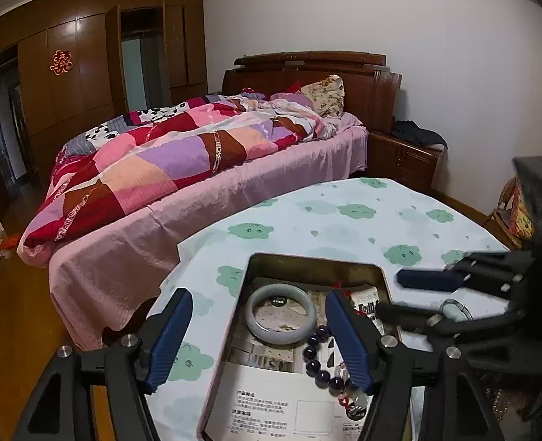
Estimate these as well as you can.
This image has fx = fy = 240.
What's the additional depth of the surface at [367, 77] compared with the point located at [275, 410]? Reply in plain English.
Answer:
Taking the point located at [275, 410] as the reference, the surface at [367, 77] is farther away by 133.1 cm.
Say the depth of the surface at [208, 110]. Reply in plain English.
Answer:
The distance between the camera and the surface at [208, 110] comes out to 122.0 cm.
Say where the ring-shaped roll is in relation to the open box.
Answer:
Inside the open box.
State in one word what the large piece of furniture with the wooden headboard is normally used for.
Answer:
Sleeping
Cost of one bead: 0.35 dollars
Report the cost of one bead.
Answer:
One bead costs 0.35 dollars.
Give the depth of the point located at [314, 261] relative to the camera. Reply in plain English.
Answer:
By my estimate, the point located at [314, 261] is 25.5 cm from the camera.
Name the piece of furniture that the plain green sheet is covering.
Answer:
The bed, but its sheet is pink.
